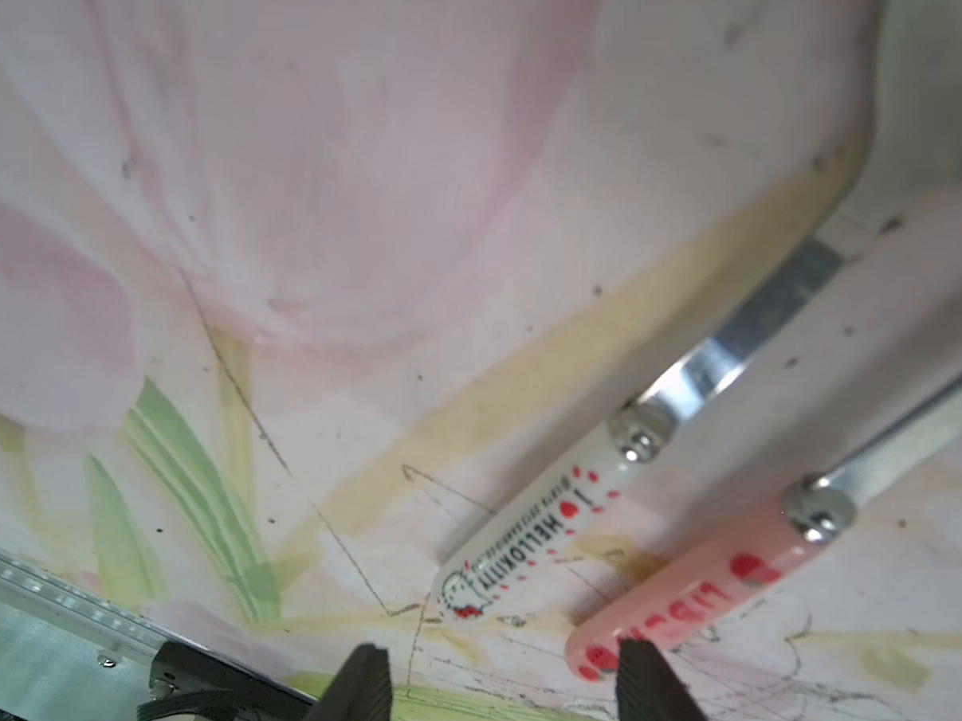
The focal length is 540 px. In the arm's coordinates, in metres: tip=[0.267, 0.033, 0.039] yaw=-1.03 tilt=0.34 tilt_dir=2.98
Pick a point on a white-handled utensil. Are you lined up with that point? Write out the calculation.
White-handled utensil: at (528, 559)
Where the gripper would land: (526, 573)
Gap right in the image ≈ 0.001 m
Gap up in the image ≈ 0.005 m
Image right, in the arm's axes = (cos(yaw), sin(yaw)) = (cos(-1.03), sin(-1.03)) = (0.515, -0.857)
Image up, in the arm's axes = (-sin(yaw), cos(yaw)) = (0.857, 0.515)
Move = gap right · image right + gap up · image up = 0.001 · (0.515, -0.857) + 0.005 · (0.857, 0.515) = (0.005, 0.002) m
New position = tip + move = (0.267, 0.033) + (0.005, 0.002) = (0.272, 0.035) m
Length of the move = √(0.005² + 0.002²) = 0.005 m
Lined up (within 0.02 m)? 0.005 < 0.02, so yes
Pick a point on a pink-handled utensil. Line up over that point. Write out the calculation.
Pink-handled utensil: at (699, 599)
Where the gripper would land: (526, 573)
Gap right in the image ≈ 0.032 m
Gap up in the image ≈ 0.007 m, ignoring height (the point only appears below the landing spot because of the viewpoint)
Image right, in the arm's axes = (cos(yaw), sin(yaw)) = (cos(-1.03), sin(-1.03)) = (0.515, -0.857)
Image up, in the arm's axes = (-sin(yaw), cos(yaw)) = (0.857, 0.515)
Move = gap right · image right + gap up · image up = 0.032 · (0.515, -0.857) + 0.007 · (0.857, 0.515) = (0.022, -0.024) m
New position = tip + move = (0.267, 0.033) + (0.022, -0.024) = (0.289, 0.009) m
Length of the move = √(0.022² + (-0.024)²) = 0.033 m
Lined up already (within 0.02 m)? 0.033 ≥ 0.02, so no
